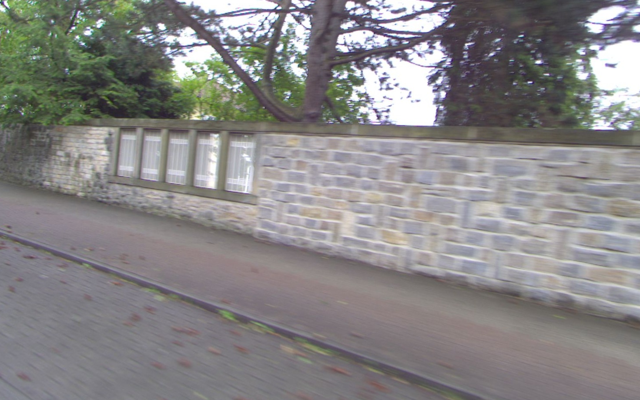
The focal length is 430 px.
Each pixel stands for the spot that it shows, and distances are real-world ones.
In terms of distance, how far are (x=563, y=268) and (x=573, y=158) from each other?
144cm

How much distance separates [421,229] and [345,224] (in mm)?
1362

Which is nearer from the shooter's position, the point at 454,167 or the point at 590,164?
the point at 590,164

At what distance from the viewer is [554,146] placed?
5.96 meters

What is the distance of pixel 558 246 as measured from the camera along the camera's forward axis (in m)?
5.91

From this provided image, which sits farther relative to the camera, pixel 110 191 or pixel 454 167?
pixel 110 191

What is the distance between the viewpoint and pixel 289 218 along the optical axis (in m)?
8.19

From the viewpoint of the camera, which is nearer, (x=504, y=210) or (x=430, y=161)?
(x=504, y=210)

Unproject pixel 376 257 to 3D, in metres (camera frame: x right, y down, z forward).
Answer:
(0.96, 0.94, 7.30)

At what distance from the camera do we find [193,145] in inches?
379

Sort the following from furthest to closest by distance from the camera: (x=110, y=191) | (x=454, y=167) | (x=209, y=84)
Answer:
(x=209, y=84) → (x=110, y=191) → (x=454, y=167)

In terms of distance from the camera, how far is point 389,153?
7.20m

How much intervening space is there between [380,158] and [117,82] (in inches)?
409

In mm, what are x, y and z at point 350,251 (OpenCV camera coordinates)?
(532, 865, 7559)

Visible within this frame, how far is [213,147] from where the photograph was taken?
946 cm

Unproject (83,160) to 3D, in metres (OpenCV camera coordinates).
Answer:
(-6.52, -1.04, 11.81)

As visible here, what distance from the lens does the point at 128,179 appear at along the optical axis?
433 inches

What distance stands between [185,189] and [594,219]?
7.79 metres

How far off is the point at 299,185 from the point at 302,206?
0.39m

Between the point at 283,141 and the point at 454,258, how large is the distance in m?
3.81

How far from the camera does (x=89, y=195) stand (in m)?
11.6

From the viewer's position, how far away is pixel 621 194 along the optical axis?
221 inches

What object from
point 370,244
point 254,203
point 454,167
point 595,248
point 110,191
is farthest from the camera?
point 110,191
